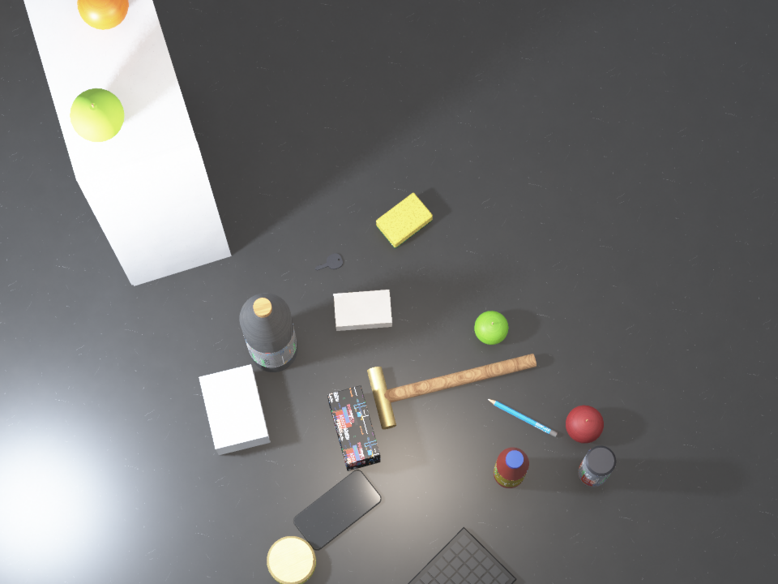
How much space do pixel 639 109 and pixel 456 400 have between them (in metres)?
0.657

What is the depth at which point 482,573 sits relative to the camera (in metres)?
3.214

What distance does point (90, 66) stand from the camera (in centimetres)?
281.1

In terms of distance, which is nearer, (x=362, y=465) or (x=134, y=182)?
(x=134, y=182)

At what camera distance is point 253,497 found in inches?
128.50

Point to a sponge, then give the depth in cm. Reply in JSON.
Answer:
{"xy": [403, 221], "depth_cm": 336.0}

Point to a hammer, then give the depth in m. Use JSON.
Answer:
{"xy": [437, 384], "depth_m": 3.290}

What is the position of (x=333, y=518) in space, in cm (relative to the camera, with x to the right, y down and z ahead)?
(-9.8, 40.1, 324.6)

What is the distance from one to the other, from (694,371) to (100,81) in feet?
3.983

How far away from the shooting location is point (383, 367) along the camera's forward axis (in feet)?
10.906

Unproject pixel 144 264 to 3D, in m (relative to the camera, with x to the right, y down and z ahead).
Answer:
(-0.434, -0.048, 3.261)

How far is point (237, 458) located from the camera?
3282mm

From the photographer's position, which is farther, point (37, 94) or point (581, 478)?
point (37, 94)

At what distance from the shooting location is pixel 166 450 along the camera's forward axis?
3285mm

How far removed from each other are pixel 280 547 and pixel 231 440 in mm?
206

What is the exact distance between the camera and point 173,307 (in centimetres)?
335.2

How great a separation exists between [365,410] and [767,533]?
745mm

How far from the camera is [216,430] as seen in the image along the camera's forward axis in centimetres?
322.6
